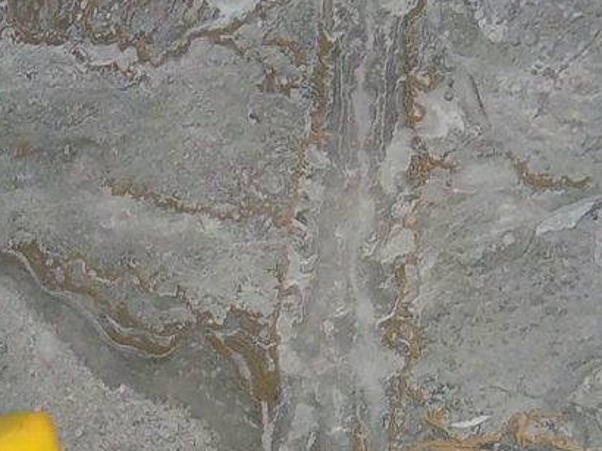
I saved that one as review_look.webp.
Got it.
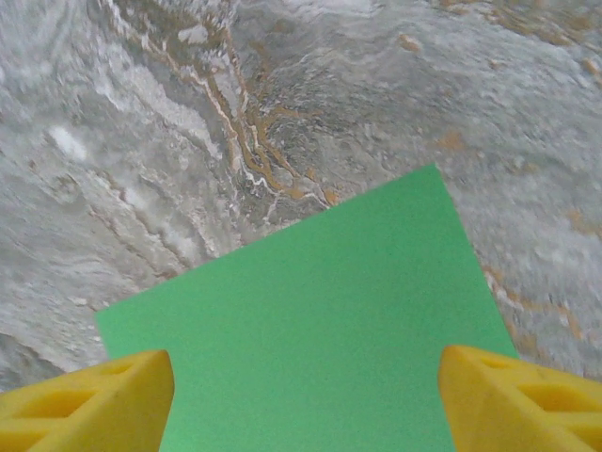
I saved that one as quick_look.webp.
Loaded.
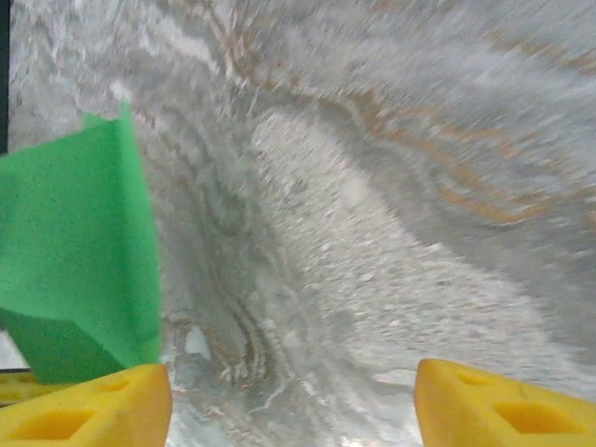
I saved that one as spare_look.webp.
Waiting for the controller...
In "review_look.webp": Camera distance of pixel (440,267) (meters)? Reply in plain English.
In camera coordinates, pixel (440,267) has a depth of 0.149 meters.

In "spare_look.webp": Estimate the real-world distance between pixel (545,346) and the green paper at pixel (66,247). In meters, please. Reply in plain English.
A string stretched from pixel (545,346) to the green paper at pixel (66,247) would measure 0.178 meters.

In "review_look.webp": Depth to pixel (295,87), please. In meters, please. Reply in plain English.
Measured from the camera, pixel (295,87) is 0.165 meters away.

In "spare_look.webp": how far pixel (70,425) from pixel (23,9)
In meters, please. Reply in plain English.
The straight-line distance between pixel (70,425) and pixel (23,9) is 0.470 meters.

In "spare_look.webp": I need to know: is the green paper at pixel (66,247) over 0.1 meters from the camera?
Yes.

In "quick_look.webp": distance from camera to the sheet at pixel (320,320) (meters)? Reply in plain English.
From where the picture was taken, the sheet at pixel (320,320) is about 0.155 meters away.

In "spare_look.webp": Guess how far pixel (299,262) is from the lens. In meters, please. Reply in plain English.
In camera coordinates, pixel (299,262) has a depth of 0.185 meters.

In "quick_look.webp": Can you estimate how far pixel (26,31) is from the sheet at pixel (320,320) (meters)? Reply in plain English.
The distance separating the sheet at pixel (320,320) and pixel (26,31) is roughly 0.230 meters.

